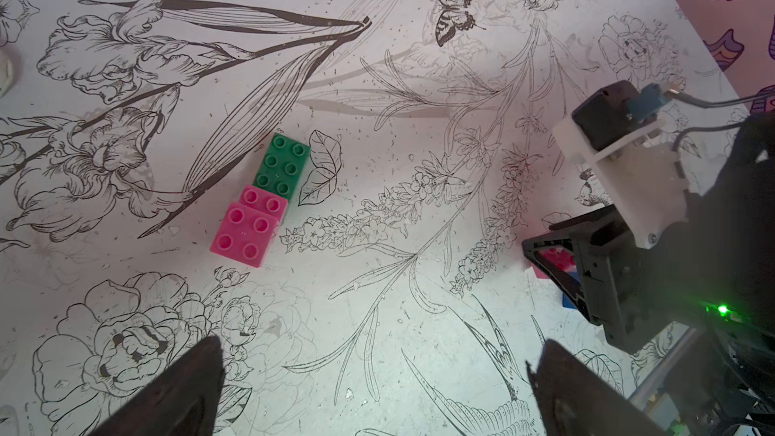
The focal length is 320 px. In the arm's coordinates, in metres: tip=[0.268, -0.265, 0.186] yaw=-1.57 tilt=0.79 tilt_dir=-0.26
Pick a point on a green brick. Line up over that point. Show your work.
Green brick: at (287, 154)
Spot straight below the gripper: (328, 308)
Error right in the image ≈ -0.040 m
Error up in the image ≈ 0.111 m
Image right, in the arm's axes = (cos(yaw), sin(yaw)) = (cos(-1.57), sin(-1.57)) = (0.001, -1.000)
Image up, in the arm's axes = (-sin(yaw), cos(yaw)) = (1.000, 0.001)
Move = error right × image right + error up × image up = -0.040 × (0.001, -1.000) + 0.111 × (1.000, 0.001) = (0.111, 0.040) m
New position = tip + move = (0.268, -0.265) + (0.111, 0.040) = (0.379, -0.225) m
Length of the move = √(0.111² + 0.040²) = 0.118 m
Already lined up (within 0.02 m)? 0.118 ≥ 0.02, so no
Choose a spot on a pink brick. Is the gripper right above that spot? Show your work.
Pink brick: at (242, 238)
Spot straight below the gripper: (328, 308)
Error right in the image ≈ -0.060 m
Error up in the image ≈ 0.043 m
Image right, in the arm's axes = (cos(yaw), sin(yaw)) = (cos(-1.57), sin(-1.57)) = (0.001, -1.000)
Image up, in the arm's axes = (-sin(yaw), cos(yaw)) = (1.000, 0.001)
Move = error right × image right + error up × image up = -0.060 × (0.001, -1.000) + 0.043 × (1.000, 0.001) = (0.043, 0.060) m
New position = tip + move = (0.268, -0.265) + (0.043, 0.060) = (0.311, -0.205) m
Length of the move = √(0.043² + 0.060²) = 0.074 m
Lined up (within 0.02 m)? 0.074 ≥ 0.02, so no
